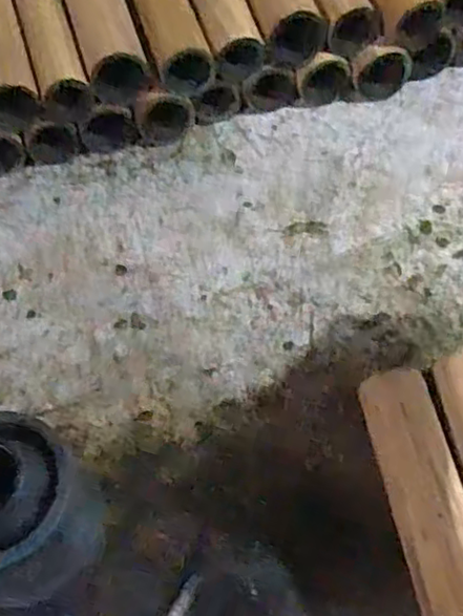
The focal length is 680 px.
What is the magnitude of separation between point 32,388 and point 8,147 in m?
0.244

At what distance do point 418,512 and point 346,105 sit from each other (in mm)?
442

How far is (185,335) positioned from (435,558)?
0.886 ft

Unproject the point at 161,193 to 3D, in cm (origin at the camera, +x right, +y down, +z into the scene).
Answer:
(-6.7, -10.8, 67.0)

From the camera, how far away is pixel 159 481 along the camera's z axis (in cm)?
50.3

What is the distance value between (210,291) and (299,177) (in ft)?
0.505

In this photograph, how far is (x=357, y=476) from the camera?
19.65 inches

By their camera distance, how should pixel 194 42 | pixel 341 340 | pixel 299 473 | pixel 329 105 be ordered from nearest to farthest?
pixel 299 473, pixel 341 340, pixel 194 42, pixel 329 105

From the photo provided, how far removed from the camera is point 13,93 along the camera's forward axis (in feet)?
2.050

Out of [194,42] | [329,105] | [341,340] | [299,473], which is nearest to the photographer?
[299,473]

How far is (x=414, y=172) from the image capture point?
2.182 feet

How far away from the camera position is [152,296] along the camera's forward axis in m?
0.605

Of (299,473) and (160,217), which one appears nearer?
(299,473)

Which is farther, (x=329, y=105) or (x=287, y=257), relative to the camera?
(x=329, y=105)

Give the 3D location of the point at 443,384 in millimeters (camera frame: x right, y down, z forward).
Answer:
(161, 59, 508)

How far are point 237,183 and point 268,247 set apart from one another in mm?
83

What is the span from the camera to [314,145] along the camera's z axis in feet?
2.272

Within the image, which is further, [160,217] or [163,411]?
[160,217]

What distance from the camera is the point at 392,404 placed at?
480 millimetres

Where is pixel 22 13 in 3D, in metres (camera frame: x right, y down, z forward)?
(-0.199, -0.279, 0.683)

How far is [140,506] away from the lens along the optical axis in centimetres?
48.9

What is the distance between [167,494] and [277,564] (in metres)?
0.096

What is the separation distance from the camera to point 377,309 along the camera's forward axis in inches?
23.11
